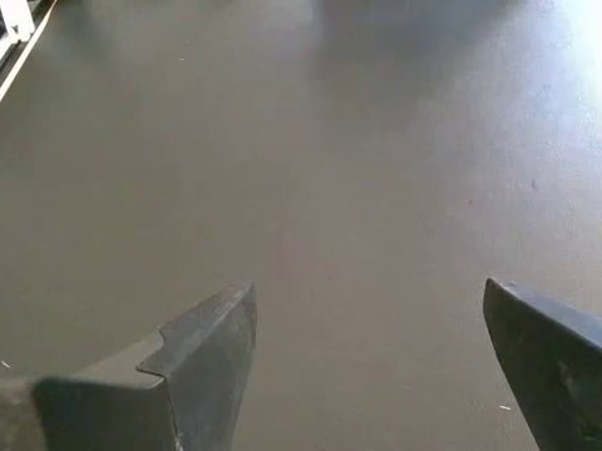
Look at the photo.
Query: Does the gap between the lens and the spot at pixel column 67, row 168 exceed 80 centimeters?
(1) Yes (2) No
Result: 2
Query: Give me the difference in range between the spot at pixel column 149, row 44 and the spot at pixel column 440, row 49, the first being farther.
(1) 10 centimeters (2) 5 centimeters
Result: 1
Query: For this image, determine the depth of the spot at pixel column 345, row 256.
(1) 23 centimeters (2) 36 centimeters
Result: 1
Query: Is the spot at pixel column 423, row 214 more remote from the camera than the spot at pixel column 385, row 382?
(1) No (2) Yes
Result: 2
